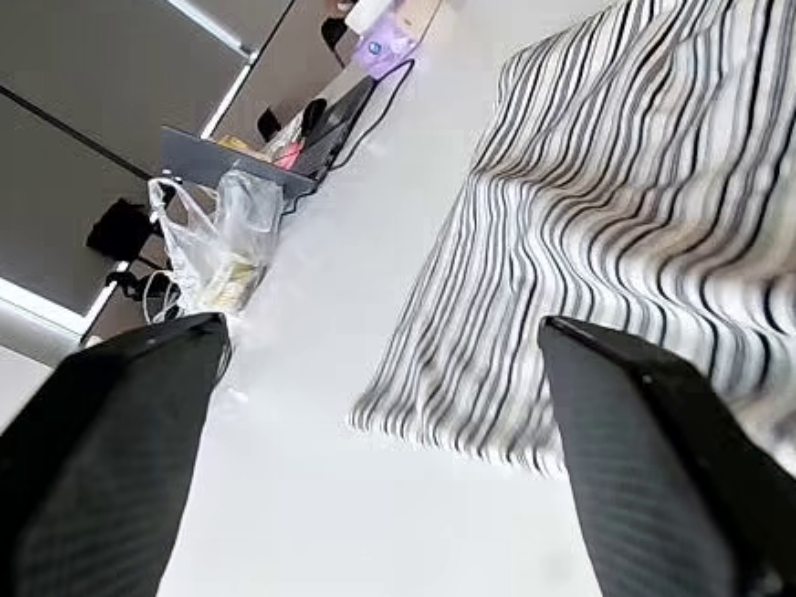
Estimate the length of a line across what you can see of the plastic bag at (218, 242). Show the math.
Actual size ~ 17.5 cm
Endpoints: (167, 249), (276, 236)
Size in the image = sqrt((276 - 167)**2 + (249 - 236)**2) = 110 px
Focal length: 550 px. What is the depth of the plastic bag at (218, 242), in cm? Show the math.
Depth = focal length * actual size / size in the image = 550 * 17.5 / 110 = 87.5 cm
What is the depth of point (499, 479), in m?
0.237
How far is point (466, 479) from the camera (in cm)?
25.5
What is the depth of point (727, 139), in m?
0.228
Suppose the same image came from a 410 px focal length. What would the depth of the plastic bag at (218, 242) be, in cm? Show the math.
Depth = focal length * actual size / size in the image = 410 * 17.5 / 110 = 65.2 cm
